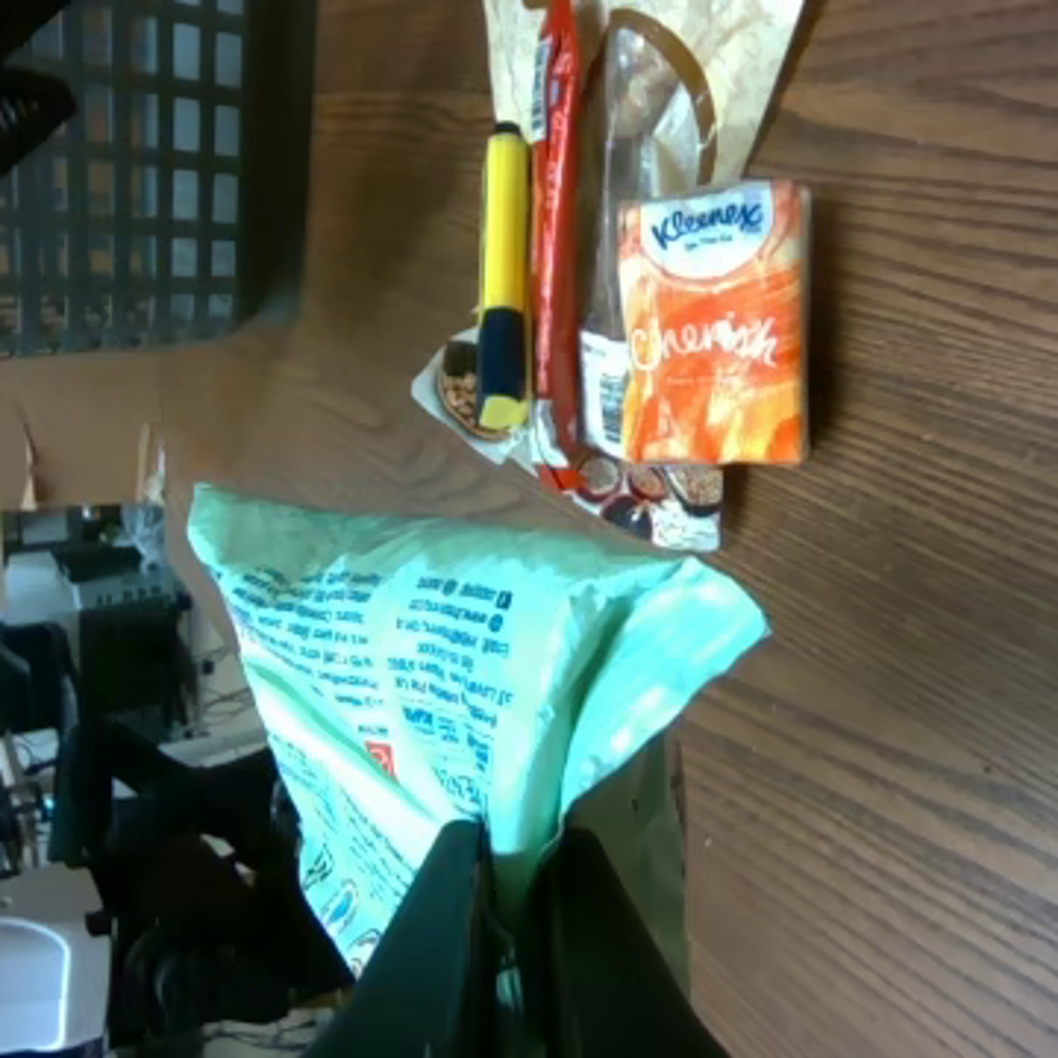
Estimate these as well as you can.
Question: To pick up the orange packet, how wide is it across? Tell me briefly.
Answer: Measured across, the orange packet comes to 47 mm.

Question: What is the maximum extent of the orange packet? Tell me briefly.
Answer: The estimated length of the orange packet is 73 mm.

